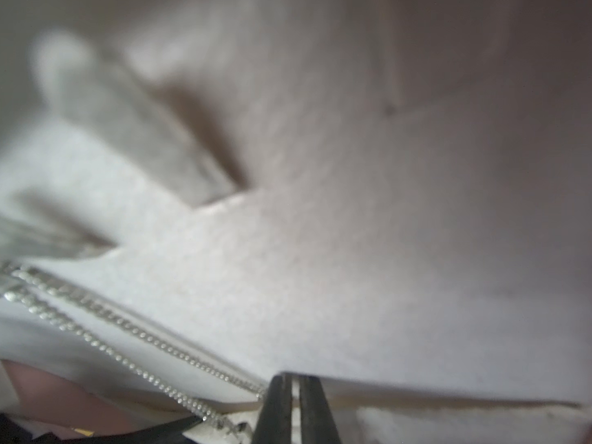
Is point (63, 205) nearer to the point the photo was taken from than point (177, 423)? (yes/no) Yes.
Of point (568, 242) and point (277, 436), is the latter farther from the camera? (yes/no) Yes.
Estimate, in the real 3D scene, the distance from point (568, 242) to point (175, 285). 7.3 centimeters.
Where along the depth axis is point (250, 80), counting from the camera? 3.5 centimeters.
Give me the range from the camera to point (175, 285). 6.2 centimeters.
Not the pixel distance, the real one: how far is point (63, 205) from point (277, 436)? 6.6 centimeters.
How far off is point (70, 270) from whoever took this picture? 6.1 centimeters.
